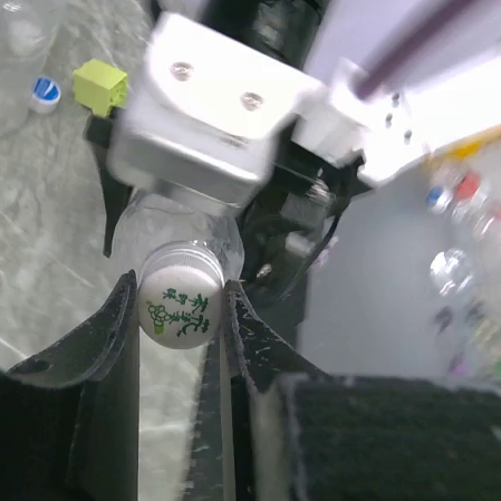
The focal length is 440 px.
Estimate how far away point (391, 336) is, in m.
0.58
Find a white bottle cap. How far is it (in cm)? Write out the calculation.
Pixel: (181, 280)
Endpoints: (178, 348), (182, 242)
Size in the image = √((182 - 178)² + (348 - 242)²) = 106 px
Real size ≈ 3.3 cm
Depth = focal length × real size / size in the image = 440 × 3.3 / 106 = 13.7 cm
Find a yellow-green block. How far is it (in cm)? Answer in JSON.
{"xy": [99, 83], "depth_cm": 39.6}
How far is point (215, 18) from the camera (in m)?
0.19
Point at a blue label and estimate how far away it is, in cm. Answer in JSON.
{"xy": [47, 88], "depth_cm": 39.1}
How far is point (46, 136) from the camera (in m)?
0.39
